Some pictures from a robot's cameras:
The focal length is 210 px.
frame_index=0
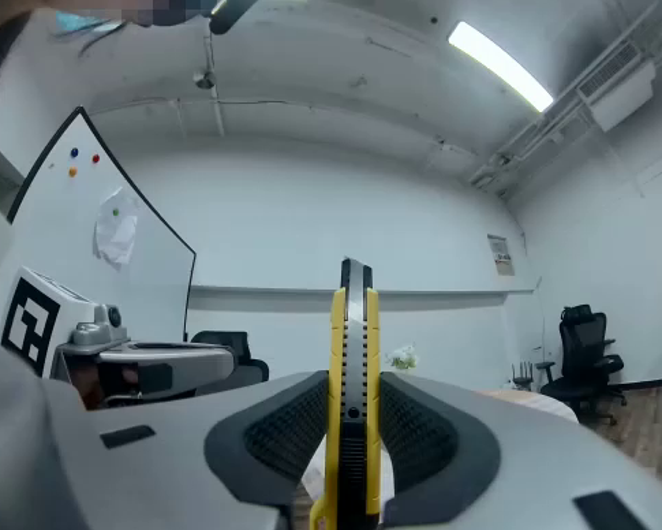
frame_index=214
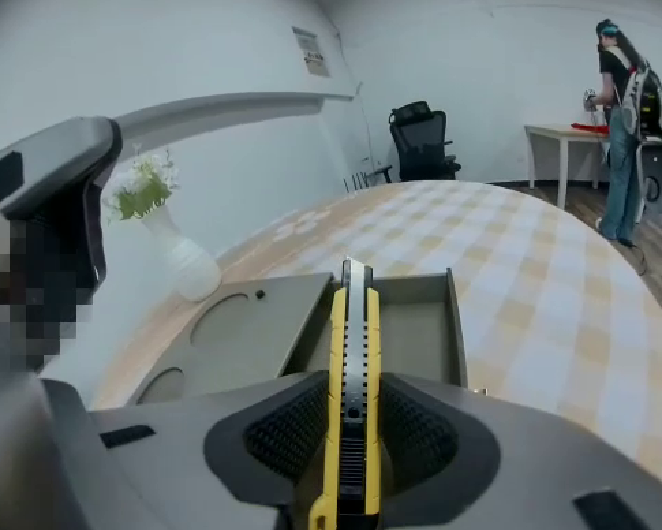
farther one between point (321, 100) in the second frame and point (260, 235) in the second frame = point (321, 100) in the second frame
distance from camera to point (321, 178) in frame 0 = 2.0 metres
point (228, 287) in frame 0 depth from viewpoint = 1.5 metres
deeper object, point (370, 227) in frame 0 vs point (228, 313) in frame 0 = point (370, 227) in frame 0
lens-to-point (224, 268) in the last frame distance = 0.5 metres
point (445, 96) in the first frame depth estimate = 1.7 metres
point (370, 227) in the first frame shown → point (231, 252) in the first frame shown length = 1.2 metres
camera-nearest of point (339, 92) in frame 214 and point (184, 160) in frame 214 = point (184, 160) in frame 214
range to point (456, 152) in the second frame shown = 2.1 metres
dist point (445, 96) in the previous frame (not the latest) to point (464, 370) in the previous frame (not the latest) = 2.9 metres
